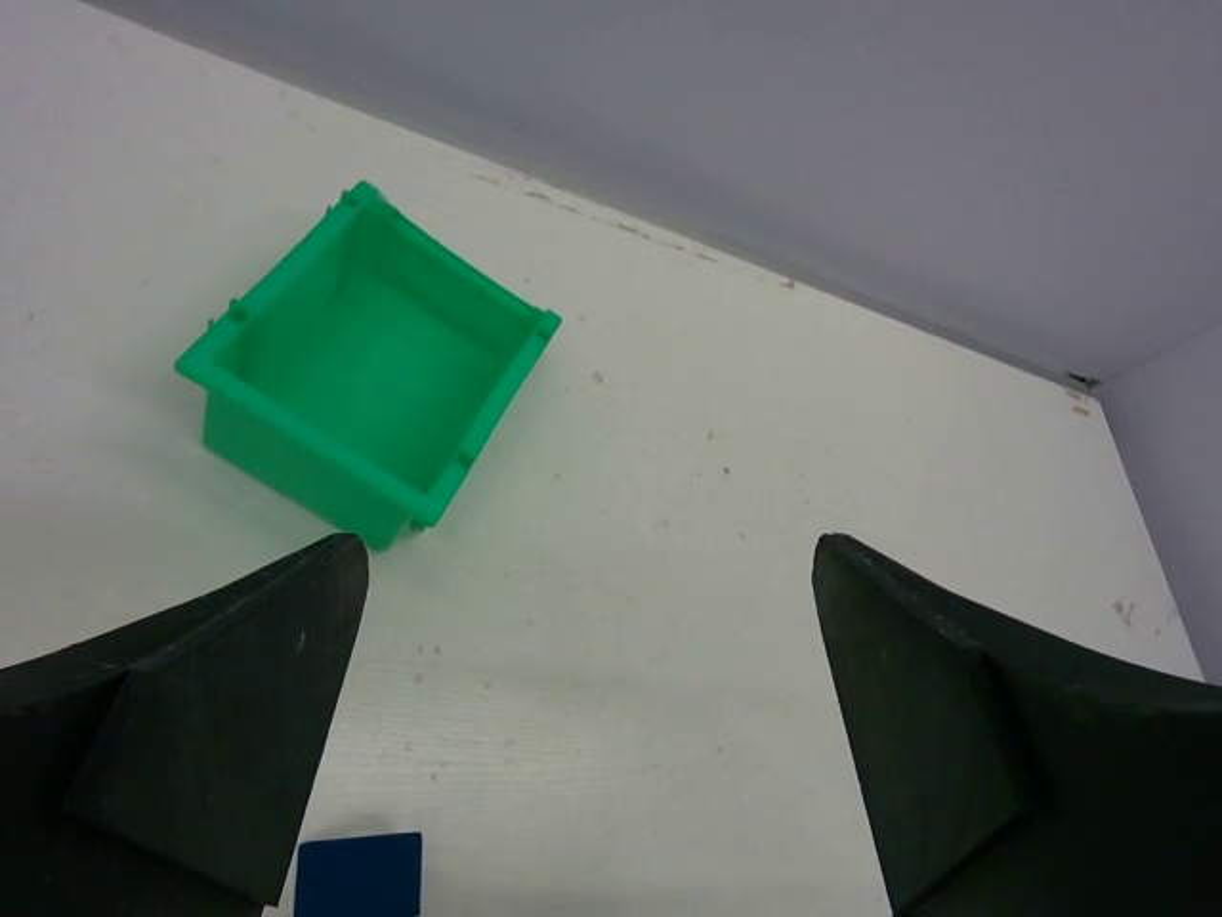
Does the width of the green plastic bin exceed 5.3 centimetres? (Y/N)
Y
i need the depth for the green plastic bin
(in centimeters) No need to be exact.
42 centimetres
